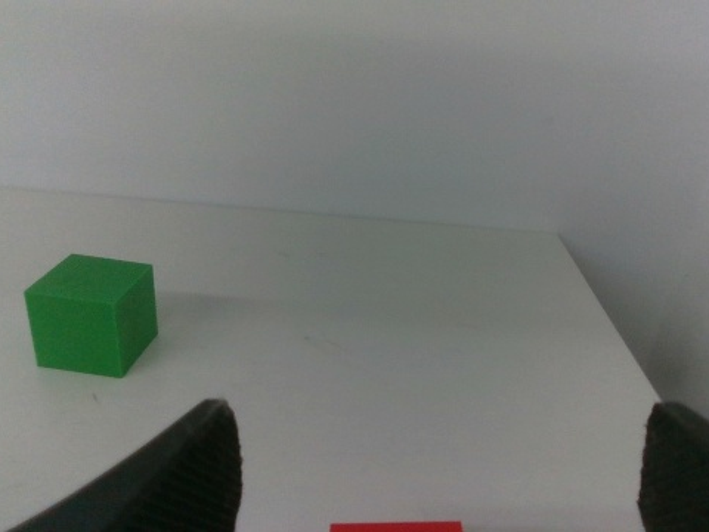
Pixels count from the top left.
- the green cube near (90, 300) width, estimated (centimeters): 7.4
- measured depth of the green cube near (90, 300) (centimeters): 37.1
